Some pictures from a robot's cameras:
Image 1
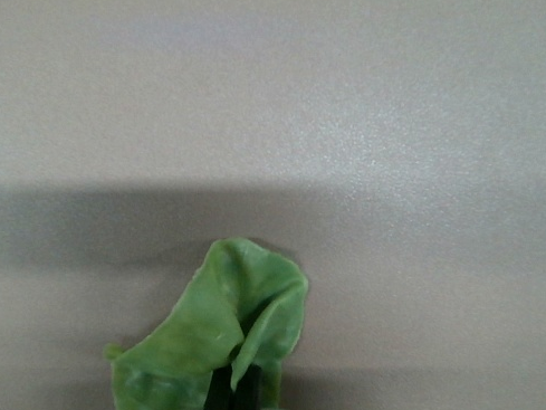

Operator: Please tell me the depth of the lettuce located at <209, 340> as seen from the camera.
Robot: about 0.140 m
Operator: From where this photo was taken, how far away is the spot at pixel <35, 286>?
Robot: about 0.154 m
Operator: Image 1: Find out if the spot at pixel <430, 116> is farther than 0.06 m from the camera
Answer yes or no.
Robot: yes
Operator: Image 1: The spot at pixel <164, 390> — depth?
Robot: about 0.144 m
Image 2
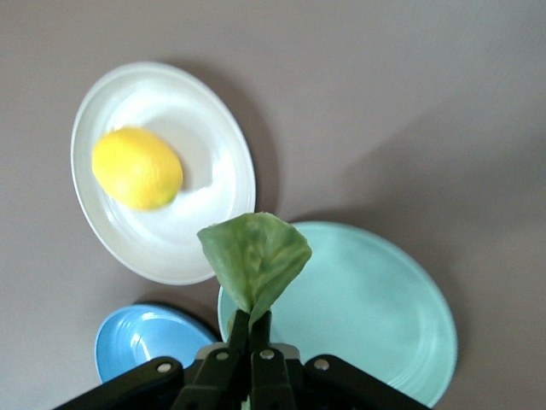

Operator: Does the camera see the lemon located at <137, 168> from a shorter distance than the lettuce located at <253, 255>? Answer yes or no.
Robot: no
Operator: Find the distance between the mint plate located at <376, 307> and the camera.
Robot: about 0.275 m
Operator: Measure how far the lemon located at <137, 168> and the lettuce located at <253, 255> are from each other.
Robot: about 0.156 m
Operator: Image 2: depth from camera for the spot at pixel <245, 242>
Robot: about 0.148 m
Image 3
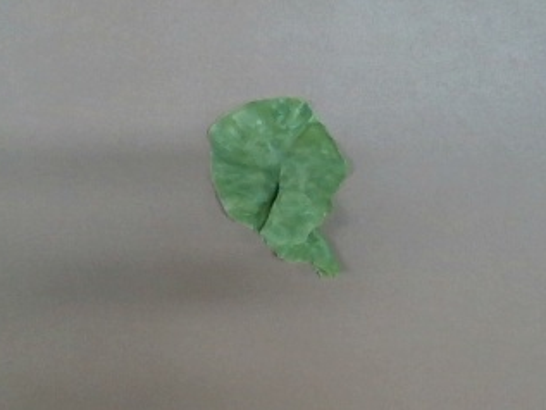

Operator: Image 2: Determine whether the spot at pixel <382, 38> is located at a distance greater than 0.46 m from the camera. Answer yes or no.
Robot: no
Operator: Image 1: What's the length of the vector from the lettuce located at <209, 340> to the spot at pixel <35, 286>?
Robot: about 0.069 m
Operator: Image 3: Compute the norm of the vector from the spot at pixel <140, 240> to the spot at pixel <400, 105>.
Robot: about 0.229 m
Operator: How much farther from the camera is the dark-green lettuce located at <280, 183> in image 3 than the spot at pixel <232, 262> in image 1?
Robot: 0.365 m
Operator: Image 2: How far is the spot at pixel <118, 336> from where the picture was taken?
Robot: about 0.395 m
